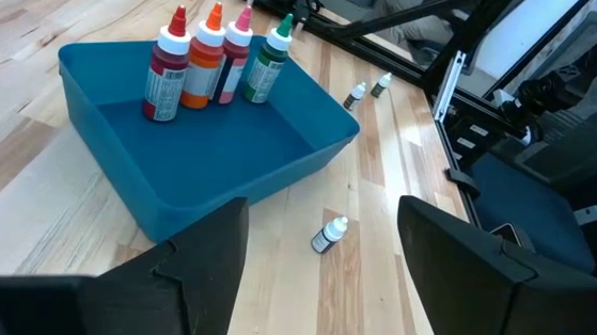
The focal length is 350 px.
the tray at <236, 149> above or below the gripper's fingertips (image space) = above
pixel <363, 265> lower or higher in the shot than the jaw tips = lower
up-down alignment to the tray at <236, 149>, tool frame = down: 7 cm
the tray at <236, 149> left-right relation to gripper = left
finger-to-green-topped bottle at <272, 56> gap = 33 cm
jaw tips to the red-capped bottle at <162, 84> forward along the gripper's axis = 23 cm
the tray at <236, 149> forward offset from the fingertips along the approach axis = 27 cm
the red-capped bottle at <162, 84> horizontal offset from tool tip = left: 14 cm
